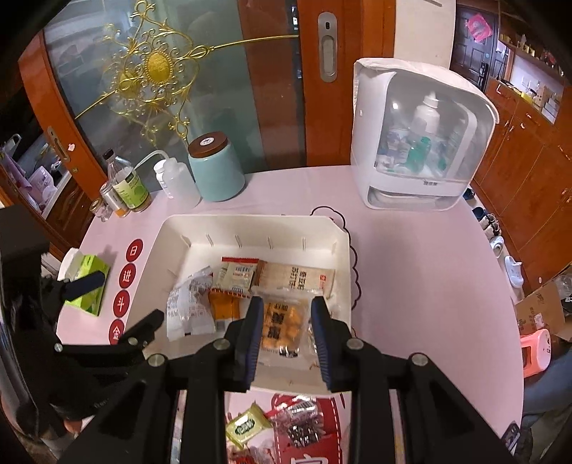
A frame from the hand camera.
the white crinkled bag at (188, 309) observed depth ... 11.6 inches
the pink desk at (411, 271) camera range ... 14.0 inches
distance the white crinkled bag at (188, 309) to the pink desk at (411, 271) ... 15.2 inches
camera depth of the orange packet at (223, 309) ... 12.9 inches
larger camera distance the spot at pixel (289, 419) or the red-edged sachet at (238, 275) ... The red-edged sachet at (238, 275)
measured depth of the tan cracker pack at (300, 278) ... 13.8 inches
